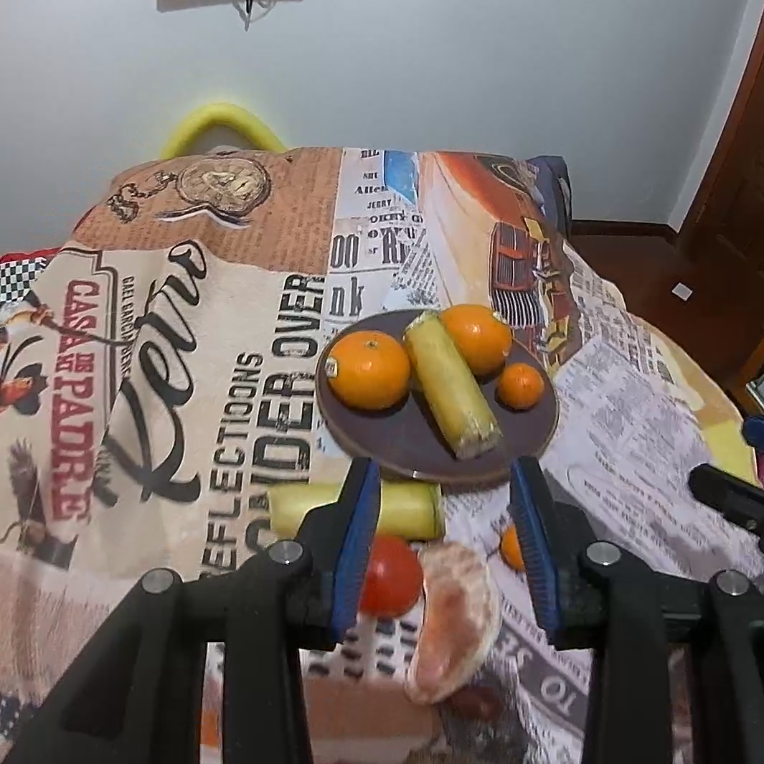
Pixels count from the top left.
Prompt: Is the orange near (366, 365) less wide than 27 mm? (Y/N)
Response: N

Prompt: Please state how far the orange near (366, 365) has to travel left/right, up/down and forward/back, in directions relative to the camera, to get to the dark brown plate near (402, 437). Use millimeters. Count right and down and forward as positive.
Response: [+24, +53, +12]

